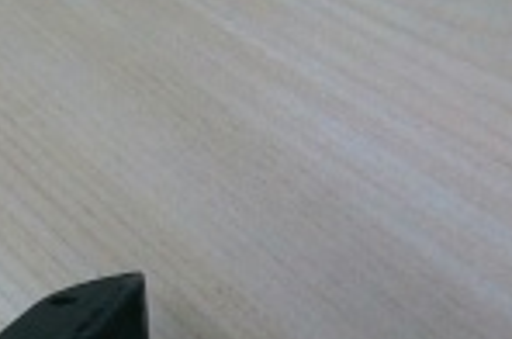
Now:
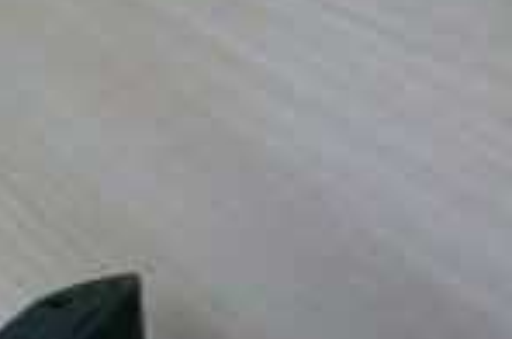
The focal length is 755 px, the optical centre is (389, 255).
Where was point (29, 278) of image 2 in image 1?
[47, 270]
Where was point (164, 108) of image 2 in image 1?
[181, 103]
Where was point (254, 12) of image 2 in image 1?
[270, 8]
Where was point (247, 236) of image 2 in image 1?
[263, 230]
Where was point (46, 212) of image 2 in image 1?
[64, 204]
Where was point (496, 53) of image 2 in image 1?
[511, 51]
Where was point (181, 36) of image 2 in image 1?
[198, 31]
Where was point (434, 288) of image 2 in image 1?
[448, 284]
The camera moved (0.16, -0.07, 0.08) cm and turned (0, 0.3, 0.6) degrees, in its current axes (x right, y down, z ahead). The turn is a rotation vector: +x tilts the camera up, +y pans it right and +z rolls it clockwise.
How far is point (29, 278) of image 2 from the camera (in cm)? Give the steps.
In image 1: (47, 270)
Lens distortion: small
Corrected for the turn = (47, 270) rotated by (0, -0.3, -0.6) degrees = (42, 274)
Shift in x = 42 - 29 = 13 px
Pixels from centre = 42 - 389 = -347 px
Depth = (focal length * move right - pixels from centre * move ahead) / shift = (755 * 0.16 - (-347) * 0.08) / 13 = (120.8 - (-27.76)) / 13 = 148.56 / 13 = 11.4 cm
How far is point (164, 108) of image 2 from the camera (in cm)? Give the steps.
In image 1: (181, 103)
Lens distortion: small
Corrected for the turn = (181, 103) rotated by (0, -0.3, -0.6) degrees = (175, 105)
Shift in x = 175 - 164 = 11 px
Pixels from centre = 175 - 389 = -214 px
Depth = (focal length * move right - pixels from centre * move ahead) / shift = (755 * 0.16 - (-214) * 0.08) / 11 = (120.8 - (-17.12)) / 11 = 137.92 / 11 = 12.5 cm
